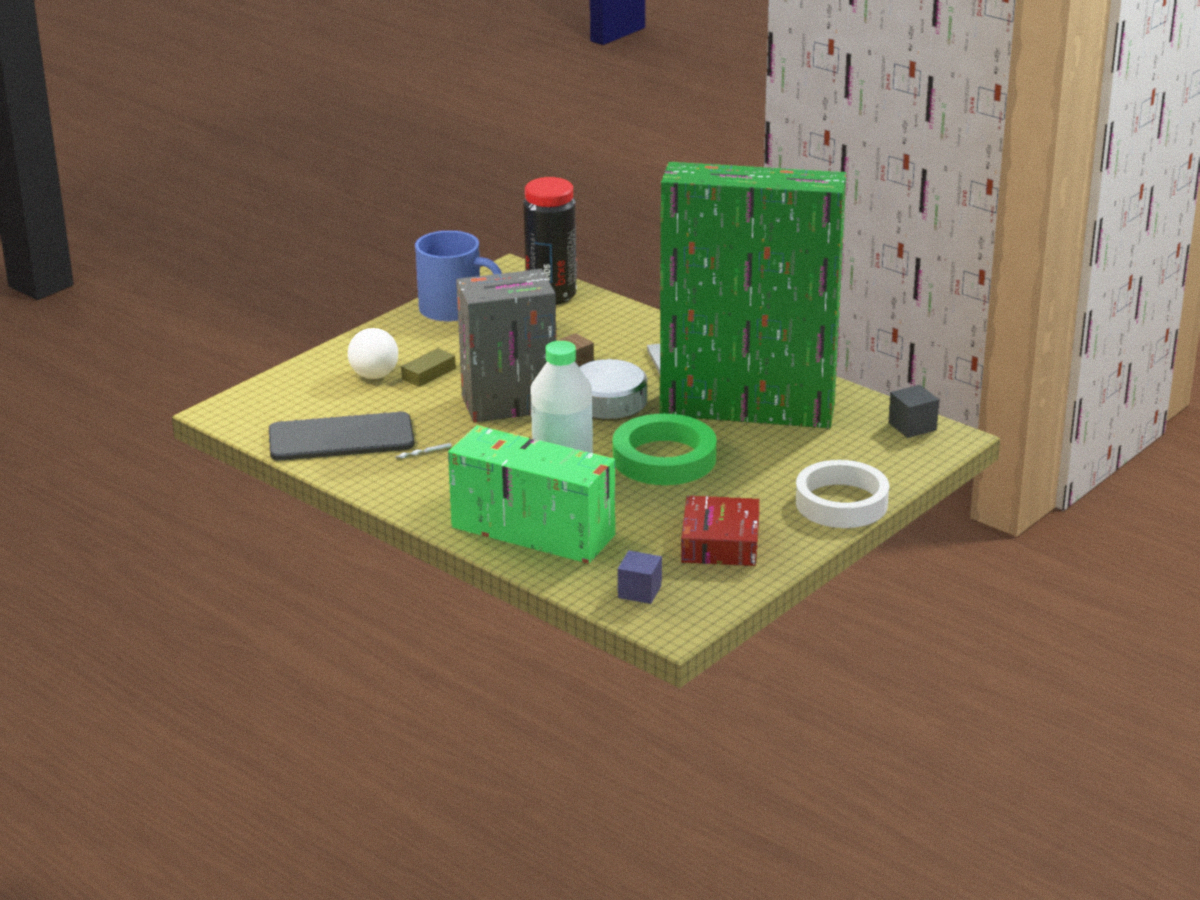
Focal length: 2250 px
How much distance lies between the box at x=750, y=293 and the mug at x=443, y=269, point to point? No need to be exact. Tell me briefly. About 0.4 m apart.
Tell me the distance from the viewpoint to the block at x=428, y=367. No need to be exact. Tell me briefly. Approximately 2.5 m.
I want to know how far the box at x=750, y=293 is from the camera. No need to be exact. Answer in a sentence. The camera is 2.4 m from the box at x=750, y=293.
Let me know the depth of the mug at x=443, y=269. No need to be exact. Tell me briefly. Roughly 2.6 m.
